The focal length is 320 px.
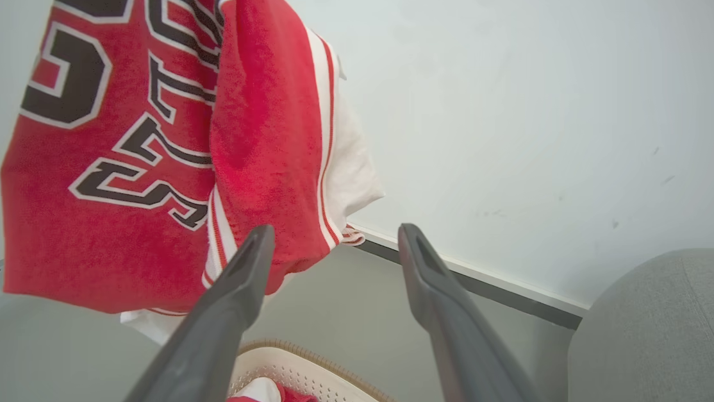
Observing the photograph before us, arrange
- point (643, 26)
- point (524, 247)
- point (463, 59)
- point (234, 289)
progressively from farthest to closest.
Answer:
1. point (524, 247)
2. point (463, 59)
3. point (643, 26)
4. point (234, 289)

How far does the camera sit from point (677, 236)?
1.560 ft

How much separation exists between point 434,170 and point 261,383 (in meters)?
0.48

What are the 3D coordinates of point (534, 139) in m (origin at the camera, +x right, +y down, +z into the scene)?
(0.293, -0.102, 0.527)

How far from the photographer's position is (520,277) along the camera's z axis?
2.078ft

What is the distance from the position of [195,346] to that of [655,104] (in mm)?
606

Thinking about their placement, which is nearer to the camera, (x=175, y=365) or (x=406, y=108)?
(x=175, y=365)

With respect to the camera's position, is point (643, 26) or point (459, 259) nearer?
point (643, 26)

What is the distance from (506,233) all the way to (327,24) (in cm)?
53.3

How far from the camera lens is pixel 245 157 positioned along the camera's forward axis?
16.9 cm

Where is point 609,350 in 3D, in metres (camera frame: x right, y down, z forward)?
(0.308, 0.181, 0.360)

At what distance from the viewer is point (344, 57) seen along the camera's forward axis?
62.7cm

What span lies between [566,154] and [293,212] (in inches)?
19.83

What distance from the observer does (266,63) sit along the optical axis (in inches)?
6.29

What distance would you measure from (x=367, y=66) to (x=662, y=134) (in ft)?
1.57

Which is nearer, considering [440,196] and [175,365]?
[175,365]

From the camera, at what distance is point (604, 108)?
0.47 metres

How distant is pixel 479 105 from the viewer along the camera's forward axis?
54.7 cm

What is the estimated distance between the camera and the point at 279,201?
181mm

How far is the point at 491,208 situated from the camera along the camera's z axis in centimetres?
60.7

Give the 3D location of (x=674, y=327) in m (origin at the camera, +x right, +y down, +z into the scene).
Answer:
(0.316, 0.125, 0.291)

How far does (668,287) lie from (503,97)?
0.34 meters

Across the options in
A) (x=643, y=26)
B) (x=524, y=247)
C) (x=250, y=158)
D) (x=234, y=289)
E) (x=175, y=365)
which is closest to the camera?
(x=175, y=365)
